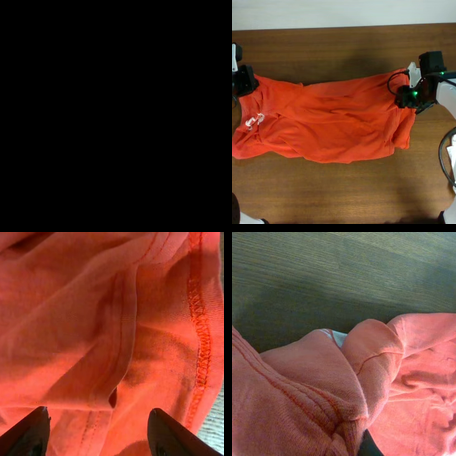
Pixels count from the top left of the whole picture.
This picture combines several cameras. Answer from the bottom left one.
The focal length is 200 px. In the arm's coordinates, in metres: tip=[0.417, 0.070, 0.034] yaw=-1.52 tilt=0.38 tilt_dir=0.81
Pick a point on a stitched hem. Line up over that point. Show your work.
Stitched hem: pixel (199, 313)
Where the gripper would land: (114, 387)
Offset right in the image: about 0.049 m
Offset up in the image: about 0.049 m
Image right, in the arm's axes = (cos(yaw), sin(yaw)) = (cos(-1.52), sin(-1.52)) = (0.051, -0.999)
Image up, in the arm's axes = (-sin(yaw), cos(yaw)) = (0.999, 0.051)
Move = offset right * image right + offset up * image up = 0.049 * (0.051, -0.999) + 0.049 * (0.999, 0.051) = (0.051, -0.046) m
Goal = tip + move = (0.417, 0.070) + (0.051, -0.046) = (0.468, 0.024) m
Length of the move = sqrt(0.051^2 + (-0.046)^2) = 0.069 m
Lined up to begin with (within 0.02 m)? 0.069 >= 0.02, so no
